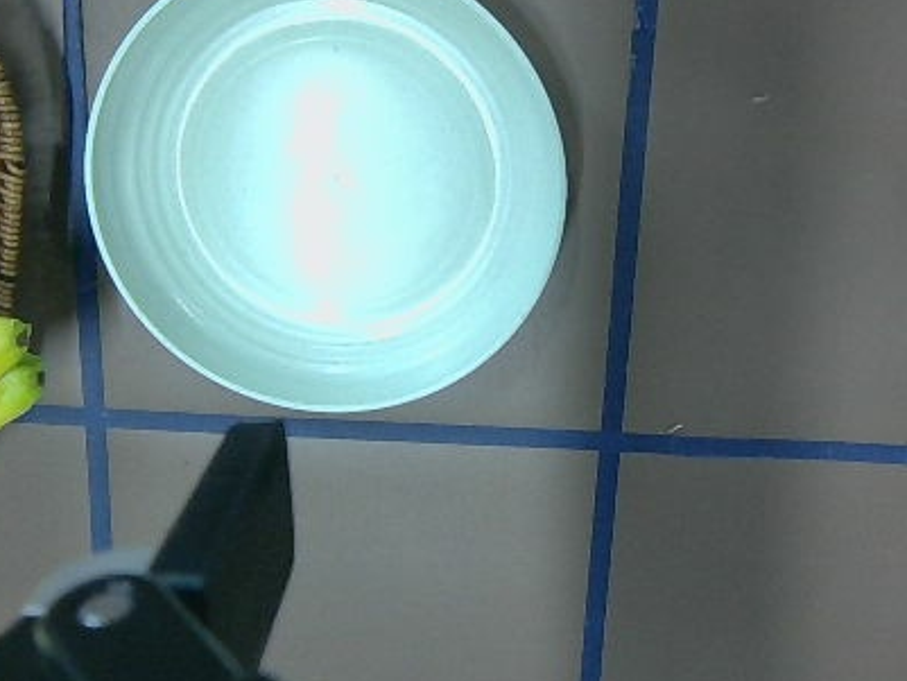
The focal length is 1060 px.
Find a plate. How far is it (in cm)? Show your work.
Position in the image: (326, 164)
Opposite edges: (87, 177), (564, 177)
Size in the image = 564 - 87 = 477 px
Physical size ≈ 19.6 cm
Distance = focal length × physical size / size in the image = 1060 × 19.6 / 477 = 43.6 cm
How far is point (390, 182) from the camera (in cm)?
45.0
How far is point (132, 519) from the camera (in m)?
0.502
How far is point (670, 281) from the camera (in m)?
0.469
